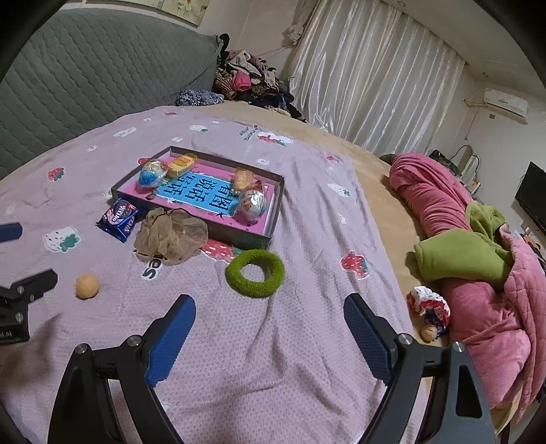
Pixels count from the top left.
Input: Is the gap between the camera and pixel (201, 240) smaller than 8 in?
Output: no
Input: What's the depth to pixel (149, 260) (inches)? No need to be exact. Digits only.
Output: 10
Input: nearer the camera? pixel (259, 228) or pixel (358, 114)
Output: pixel (259, 228)
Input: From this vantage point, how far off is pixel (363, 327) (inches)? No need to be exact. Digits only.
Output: 3
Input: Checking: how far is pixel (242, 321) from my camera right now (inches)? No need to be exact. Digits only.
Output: 9
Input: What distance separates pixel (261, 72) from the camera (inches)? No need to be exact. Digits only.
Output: 61
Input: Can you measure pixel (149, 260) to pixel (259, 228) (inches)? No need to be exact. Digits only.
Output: 8
